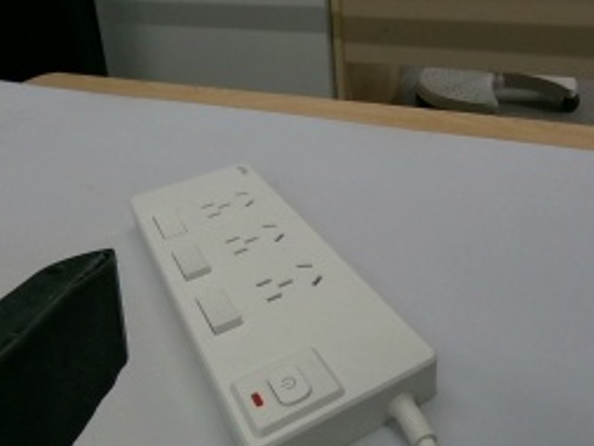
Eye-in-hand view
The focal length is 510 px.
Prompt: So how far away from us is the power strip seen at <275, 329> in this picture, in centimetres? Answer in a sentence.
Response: It's about 22.9 centimetres away.

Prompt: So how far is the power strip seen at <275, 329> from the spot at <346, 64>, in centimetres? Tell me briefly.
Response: approx 148.7 centimetres

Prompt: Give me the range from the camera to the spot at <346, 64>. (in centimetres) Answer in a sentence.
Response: That's 160.3 centimetres.

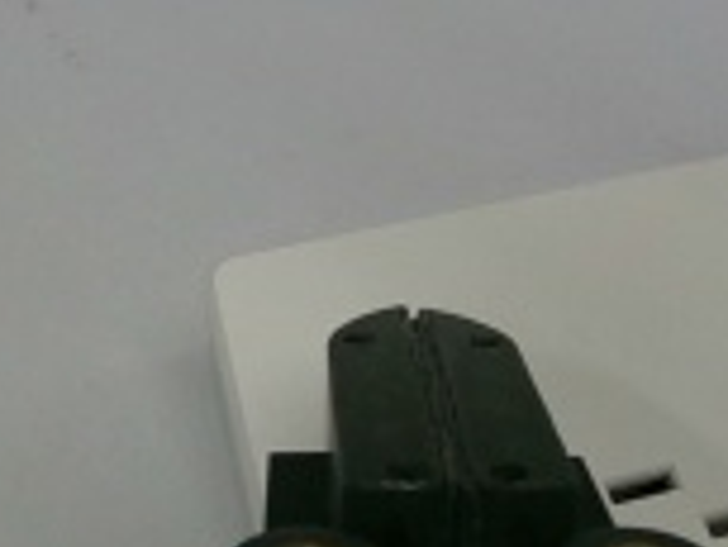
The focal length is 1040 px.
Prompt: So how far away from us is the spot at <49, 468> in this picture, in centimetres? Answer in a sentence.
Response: It's about 13.9 centimetres away.

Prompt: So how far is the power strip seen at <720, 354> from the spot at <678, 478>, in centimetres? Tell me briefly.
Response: approx 1.7 centimetres

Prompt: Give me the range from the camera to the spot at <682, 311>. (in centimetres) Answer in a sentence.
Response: That's 12.7 centimetres.

